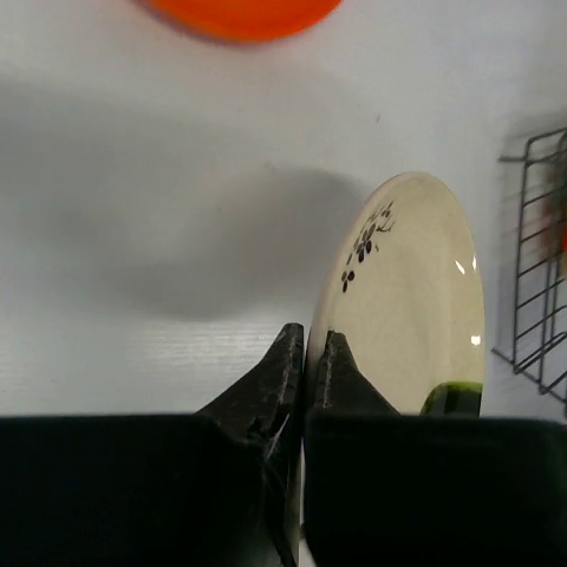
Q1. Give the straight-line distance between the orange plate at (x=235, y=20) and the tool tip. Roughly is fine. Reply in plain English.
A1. Straight-line range from the fingertips to the orange plate at (x=235, y=20): 6 inches.

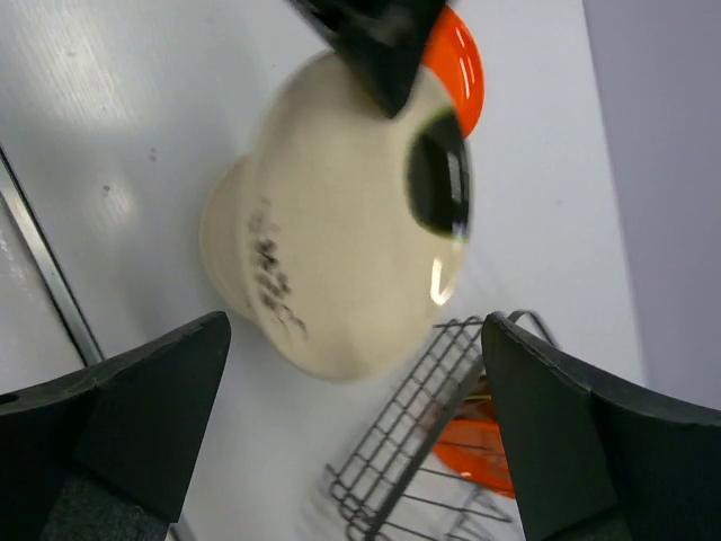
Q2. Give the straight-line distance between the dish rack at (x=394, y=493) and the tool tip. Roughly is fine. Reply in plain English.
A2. Straight-line range from the fingertips to the dish rack at (x=394, y=493): 9 inches.

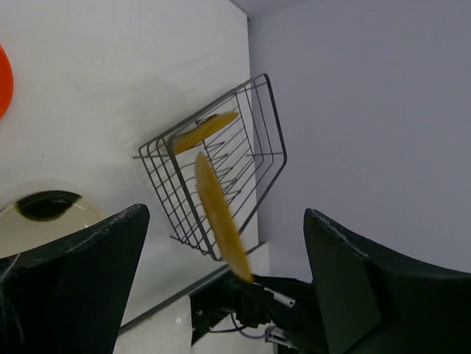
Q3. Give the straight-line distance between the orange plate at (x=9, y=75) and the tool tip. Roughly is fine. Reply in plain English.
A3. Straight-line range from the fingertips to the orange plate at (x=9, y=75): 13 inches.

